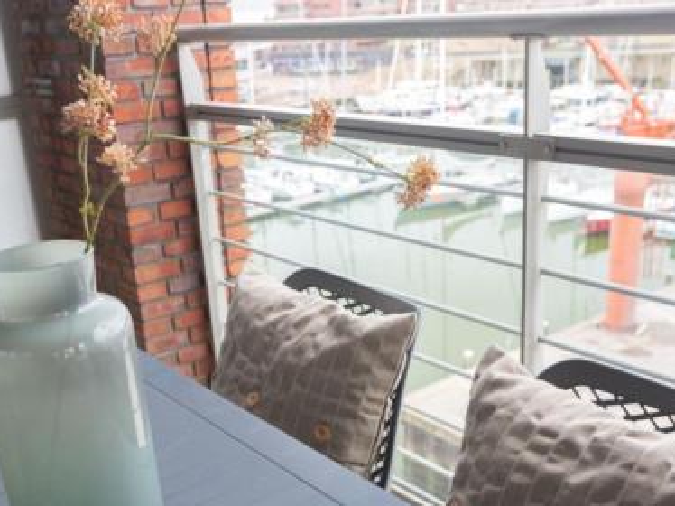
<question>Camera-to-beige quilted cushion located at <313, 367> range (metres)? Reply in plain English.</question>
<answer>Around 2.51 m.</answer>
<question>What is the depth value of the vertical railing post located at <535, 199> (metres)? Reply in plain English.</question>
<answer>I'd estimate 2.71 m.</answer>
<question>I need to know: is the chair backrest located at <363, 308> nearer the camera than the surface at <569, 467> is? Write 1 for yes and 0 for no.</question>
<answer>0</answer>
<question>Can you measure the surface at <80, 116> to the vertical railing post located at <535, 199> (metres)? Reply in plain English.</question>
<answer>It's about 1.18 m.</answer>
<question>Pick the nearer of the surface at <9, 308> and the surface at <332, 353>. Reply in plain English.</question>
<answer>Going with the surface at <9, 308>.</answer>
<question>camera to the surface at <80, 116> distance pls
I need it in metres. Reply in plain English.</question>
<answer>It's about 1.87 m away.</answer>
